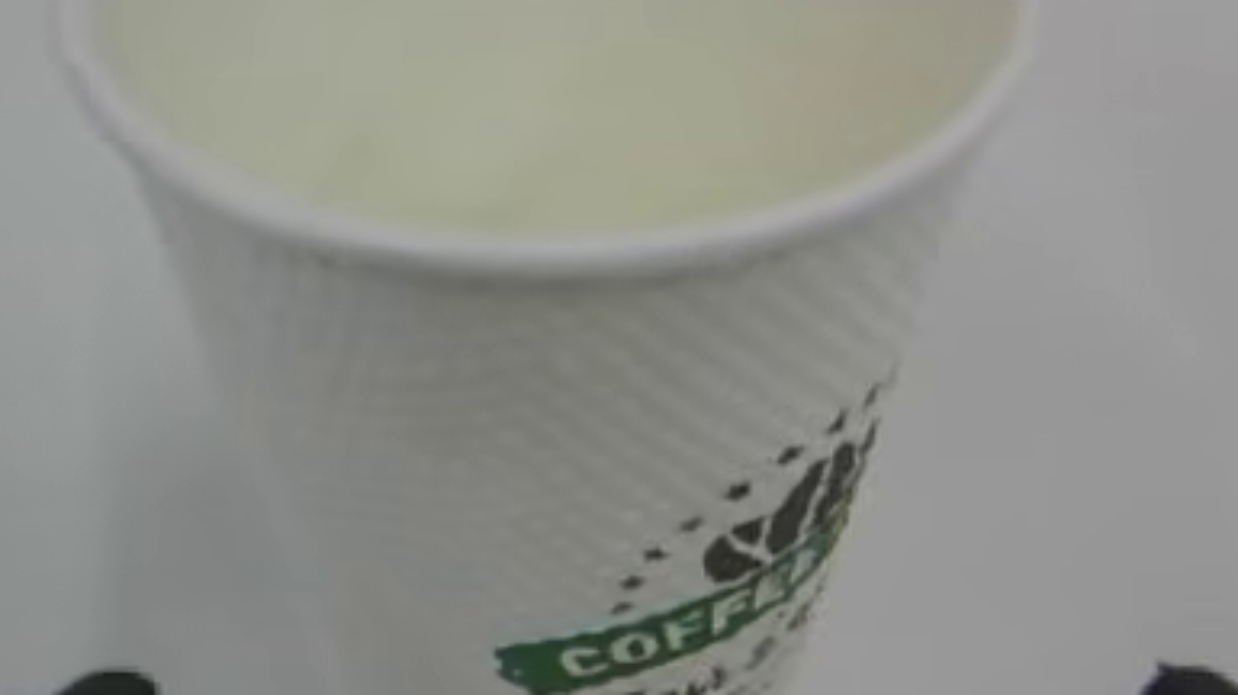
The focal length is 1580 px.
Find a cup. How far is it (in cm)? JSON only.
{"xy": [557, 294], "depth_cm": 11.2}
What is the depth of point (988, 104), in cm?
12.5
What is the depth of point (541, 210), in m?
0.202
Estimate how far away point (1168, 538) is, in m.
0.247
